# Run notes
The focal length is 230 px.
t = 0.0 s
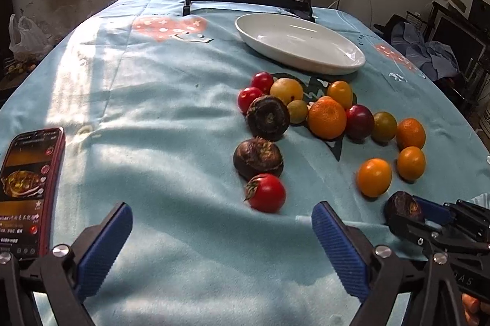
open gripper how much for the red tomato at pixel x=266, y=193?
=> About 1.2 in
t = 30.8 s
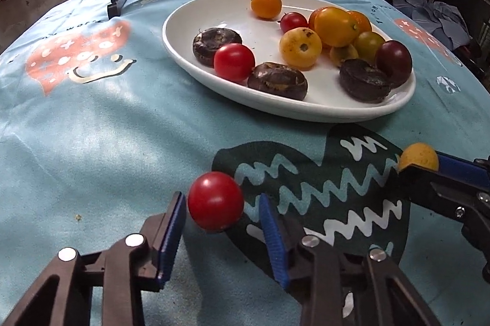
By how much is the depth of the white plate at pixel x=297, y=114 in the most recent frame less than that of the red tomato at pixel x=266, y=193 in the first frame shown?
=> 1.0 in
